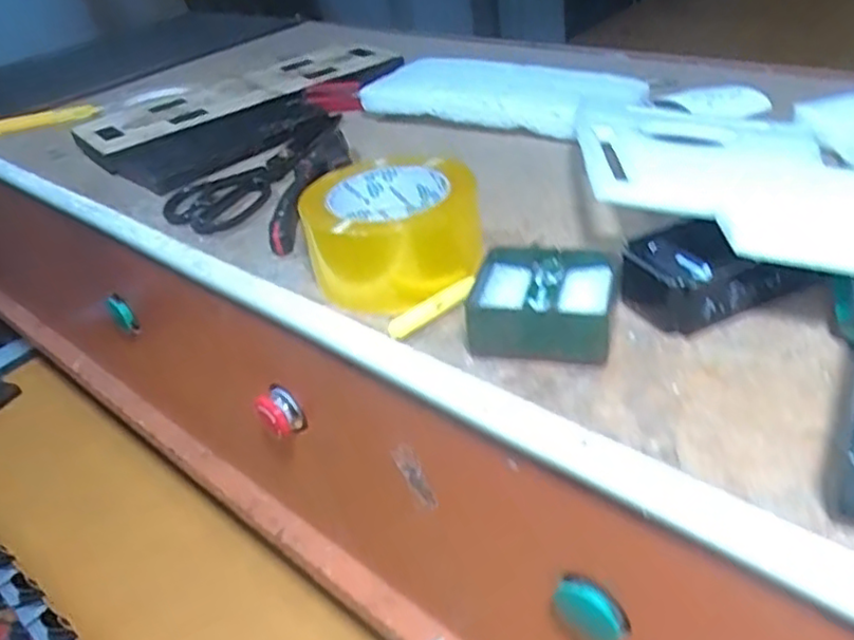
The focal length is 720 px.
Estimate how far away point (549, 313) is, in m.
0.384
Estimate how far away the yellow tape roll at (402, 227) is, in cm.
46.0
